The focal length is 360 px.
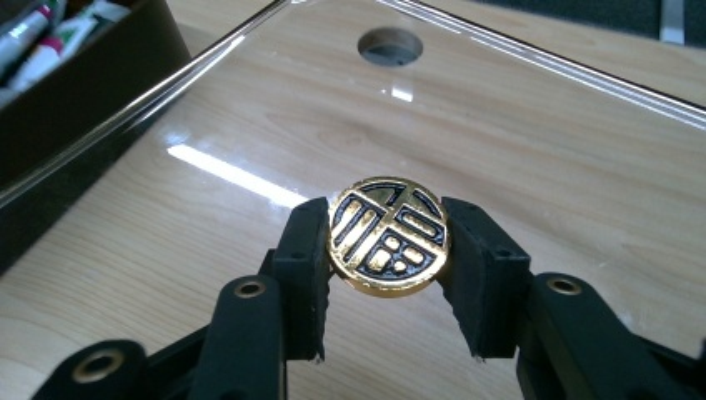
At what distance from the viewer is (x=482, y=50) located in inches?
10.71

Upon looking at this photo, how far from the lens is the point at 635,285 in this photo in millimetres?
176

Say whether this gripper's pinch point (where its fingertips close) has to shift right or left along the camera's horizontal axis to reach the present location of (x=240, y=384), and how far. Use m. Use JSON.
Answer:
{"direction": "left", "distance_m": 0.024}

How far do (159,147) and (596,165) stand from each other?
0.881 ft

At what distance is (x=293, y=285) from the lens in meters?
0.07

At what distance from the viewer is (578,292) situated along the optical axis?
2.57 inches

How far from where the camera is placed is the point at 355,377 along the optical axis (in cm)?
15.8

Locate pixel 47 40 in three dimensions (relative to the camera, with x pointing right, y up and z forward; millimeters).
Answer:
(-182, 95, 215)

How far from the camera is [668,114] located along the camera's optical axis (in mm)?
235

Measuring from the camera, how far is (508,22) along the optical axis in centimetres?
29.0

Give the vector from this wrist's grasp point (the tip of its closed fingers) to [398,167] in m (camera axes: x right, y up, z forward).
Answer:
(0.019, 0.026, 0.103)

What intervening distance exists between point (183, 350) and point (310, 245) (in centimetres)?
3.0

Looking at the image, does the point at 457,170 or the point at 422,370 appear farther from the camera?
the point at 457,170

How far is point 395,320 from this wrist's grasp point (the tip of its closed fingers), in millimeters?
77

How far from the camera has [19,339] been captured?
168mm

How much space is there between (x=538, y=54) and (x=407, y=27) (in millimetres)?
102

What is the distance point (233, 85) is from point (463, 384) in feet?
0.76

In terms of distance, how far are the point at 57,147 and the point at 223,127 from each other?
0.287 ft

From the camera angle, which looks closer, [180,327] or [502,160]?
[180,327]

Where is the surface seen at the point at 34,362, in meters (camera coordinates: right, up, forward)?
(-0.144, -0.074, 0.163)

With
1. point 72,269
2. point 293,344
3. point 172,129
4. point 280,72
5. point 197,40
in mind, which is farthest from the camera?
point 197,40

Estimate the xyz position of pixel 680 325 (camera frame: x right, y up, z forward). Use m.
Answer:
(0.151, -0.058, 0.166)

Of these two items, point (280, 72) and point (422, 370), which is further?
point (280, 72)

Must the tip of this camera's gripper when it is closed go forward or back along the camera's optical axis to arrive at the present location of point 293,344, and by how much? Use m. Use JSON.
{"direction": "back", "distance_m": 0.039}

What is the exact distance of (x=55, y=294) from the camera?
179mm

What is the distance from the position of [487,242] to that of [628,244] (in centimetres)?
16.2

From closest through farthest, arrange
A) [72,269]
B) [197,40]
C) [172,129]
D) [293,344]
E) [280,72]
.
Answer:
[293,344] → [72,269] → [172,129] → [280,72] → [197,40]
